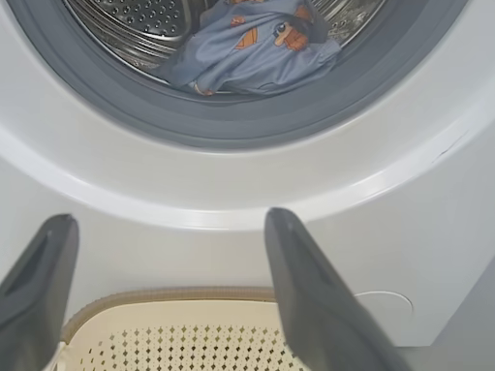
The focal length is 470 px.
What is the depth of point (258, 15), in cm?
39.9
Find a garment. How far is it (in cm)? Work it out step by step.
Pixel: (259, 51)
Endpoints: (202, 93), (311, 4)
Span in the image = √((311 − 202)² + (93 − 4)²) = 141 px
True span ≈ 12.0 cm
Depth = focal length × true span / span in the image = 470 × 12.0 / 141 = 40.0 cm
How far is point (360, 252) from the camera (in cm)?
43.9
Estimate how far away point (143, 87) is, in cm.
38.2
